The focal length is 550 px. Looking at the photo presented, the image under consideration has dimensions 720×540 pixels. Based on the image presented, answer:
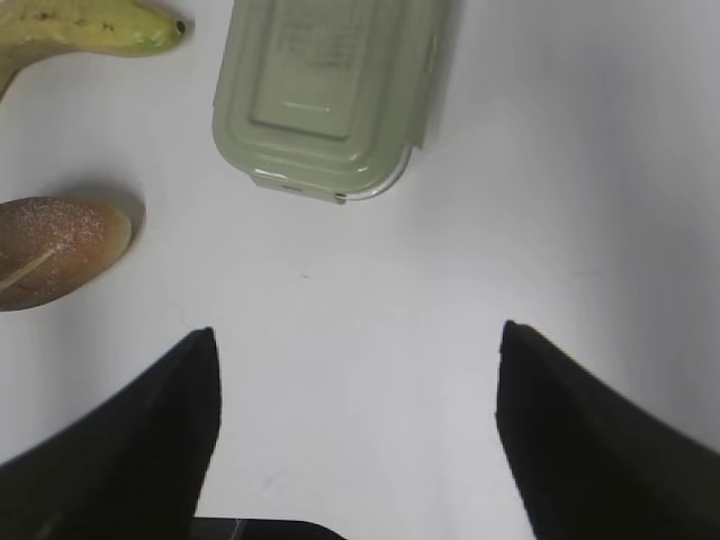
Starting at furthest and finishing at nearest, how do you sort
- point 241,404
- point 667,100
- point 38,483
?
point 241,404, point 667,100, point 38,483

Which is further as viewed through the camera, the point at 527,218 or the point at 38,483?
the point at 527,218

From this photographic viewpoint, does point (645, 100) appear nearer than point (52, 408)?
Yes

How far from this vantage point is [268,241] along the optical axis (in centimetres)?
32.8

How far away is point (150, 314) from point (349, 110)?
0.193 metres

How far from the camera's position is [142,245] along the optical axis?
1.157ft

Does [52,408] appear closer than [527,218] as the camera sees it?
No

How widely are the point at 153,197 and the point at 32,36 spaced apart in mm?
119

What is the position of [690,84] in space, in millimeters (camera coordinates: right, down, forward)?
(156, -79, 265)

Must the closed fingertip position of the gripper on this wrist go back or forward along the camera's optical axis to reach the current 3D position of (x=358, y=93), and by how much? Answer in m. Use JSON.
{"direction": "forward", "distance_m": 0.130}

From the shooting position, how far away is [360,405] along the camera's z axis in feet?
1.022

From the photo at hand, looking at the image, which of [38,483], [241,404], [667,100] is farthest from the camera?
[241,404]

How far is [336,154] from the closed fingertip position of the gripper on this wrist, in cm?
14.9

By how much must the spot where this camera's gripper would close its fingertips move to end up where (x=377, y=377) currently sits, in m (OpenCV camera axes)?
(0.009, 0.046, 0.187)

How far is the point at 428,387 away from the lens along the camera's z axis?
30.1cm

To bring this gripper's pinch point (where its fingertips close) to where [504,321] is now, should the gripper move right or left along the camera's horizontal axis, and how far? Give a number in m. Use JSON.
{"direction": "right", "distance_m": 0.075}

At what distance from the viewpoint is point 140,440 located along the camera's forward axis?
0.080 meters

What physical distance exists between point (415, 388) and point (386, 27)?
185 millimetres

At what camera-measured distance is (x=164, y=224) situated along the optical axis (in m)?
0.348

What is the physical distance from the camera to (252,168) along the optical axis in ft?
0.885

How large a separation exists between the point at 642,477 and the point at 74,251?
31.8 cm

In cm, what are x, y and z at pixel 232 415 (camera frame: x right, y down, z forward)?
(-7.9, 10.0, 33.4)

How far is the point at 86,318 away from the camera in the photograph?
0.365 meters

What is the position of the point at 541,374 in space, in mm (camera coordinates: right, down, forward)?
(31, 21, 96)

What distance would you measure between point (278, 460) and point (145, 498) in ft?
0.850

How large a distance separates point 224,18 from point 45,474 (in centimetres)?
32.0

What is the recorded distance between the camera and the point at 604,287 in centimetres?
27.5
